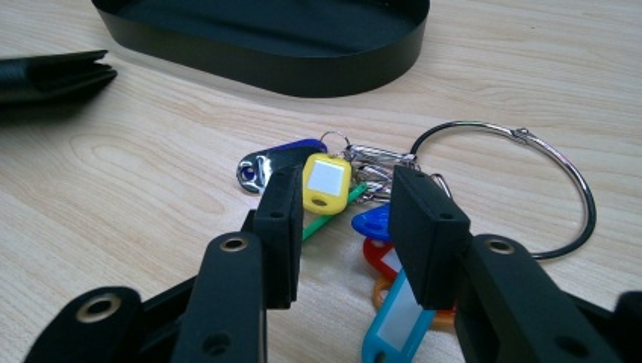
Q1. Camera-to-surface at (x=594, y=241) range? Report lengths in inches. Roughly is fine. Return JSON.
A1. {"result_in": 6}

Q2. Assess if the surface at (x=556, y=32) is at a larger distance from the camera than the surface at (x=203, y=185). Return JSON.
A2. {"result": true}

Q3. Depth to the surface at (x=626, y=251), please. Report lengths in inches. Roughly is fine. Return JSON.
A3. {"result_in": 6}

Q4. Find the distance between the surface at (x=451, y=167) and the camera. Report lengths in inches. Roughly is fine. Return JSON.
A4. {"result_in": 7}

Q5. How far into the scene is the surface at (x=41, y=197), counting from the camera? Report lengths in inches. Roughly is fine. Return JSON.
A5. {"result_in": 7}

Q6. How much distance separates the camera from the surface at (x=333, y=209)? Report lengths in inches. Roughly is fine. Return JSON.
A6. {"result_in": 5}

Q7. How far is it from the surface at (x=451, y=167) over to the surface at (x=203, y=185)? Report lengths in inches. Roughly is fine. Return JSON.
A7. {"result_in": 5}

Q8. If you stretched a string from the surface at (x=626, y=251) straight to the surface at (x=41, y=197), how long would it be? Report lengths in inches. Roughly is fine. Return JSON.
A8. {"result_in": 11}

